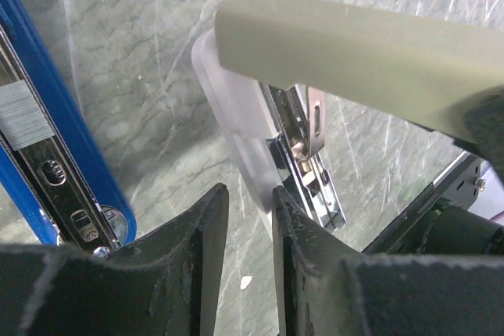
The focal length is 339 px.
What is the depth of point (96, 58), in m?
0.136
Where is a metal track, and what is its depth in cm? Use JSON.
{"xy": [305, 156], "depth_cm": 14.0}
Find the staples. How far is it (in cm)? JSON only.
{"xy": [14, 115], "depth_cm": 10.2}
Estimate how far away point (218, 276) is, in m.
0.126
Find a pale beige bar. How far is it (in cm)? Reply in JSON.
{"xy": [402, 63], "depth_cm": 7.4}
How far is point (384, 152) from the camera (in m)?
0.279
